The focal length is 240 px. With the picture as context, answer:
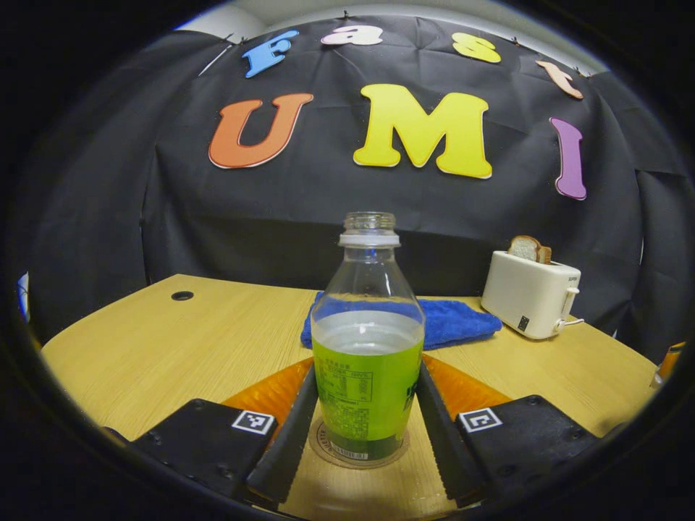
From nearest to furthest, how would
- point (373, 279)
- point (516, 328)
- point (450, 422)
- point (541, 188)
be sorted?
point (450, 422) < point (373, 279) < point (516, 328) < point (541, 188)

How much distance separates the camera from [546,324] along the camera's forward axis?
27.0 centimetres

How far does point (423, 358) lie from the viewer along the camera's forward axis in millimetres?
125

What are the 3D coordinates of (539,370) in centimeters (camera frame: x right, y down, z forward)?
(27.1, 18.1, 20.2)

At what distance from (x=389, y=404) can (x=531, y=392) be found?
24.0 centimetres

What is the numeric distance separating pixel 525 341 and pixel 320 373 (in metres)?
0.388

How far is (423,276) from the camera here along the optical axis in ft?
1.600

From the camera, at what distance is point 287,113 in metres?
0.451

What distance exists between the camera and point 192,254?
535 mm

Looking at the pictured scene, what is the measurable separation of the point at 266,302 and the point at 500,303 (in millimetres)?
478

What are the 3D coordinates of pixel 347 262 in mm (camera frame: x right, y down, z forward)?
(0, 1, 105)

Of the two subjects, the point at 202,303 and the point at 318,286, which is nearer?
the point at 202,303

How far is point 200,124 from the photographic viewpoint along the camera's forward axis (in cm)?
46.2

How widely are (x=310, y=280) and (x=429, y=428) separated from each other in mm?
460

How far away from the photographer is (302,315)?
0.396 m

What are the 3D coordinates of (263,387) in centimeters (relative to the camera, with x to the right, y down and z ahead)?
(-4.4, 7.2, 9.4)

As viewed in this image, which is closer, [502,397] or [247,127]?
[502,397]

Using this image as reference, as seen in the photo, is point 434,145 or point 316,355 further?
point 434,145

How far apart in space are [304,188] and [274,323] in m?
0.316

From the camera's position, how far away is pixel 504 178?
42.1 centimetres

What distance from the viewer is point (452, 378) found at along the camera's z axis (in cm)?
9.5

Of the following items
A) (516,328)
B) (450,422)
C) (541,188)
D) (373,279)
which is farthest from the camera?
(541,188)

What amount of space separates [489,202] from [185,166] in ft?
2.625
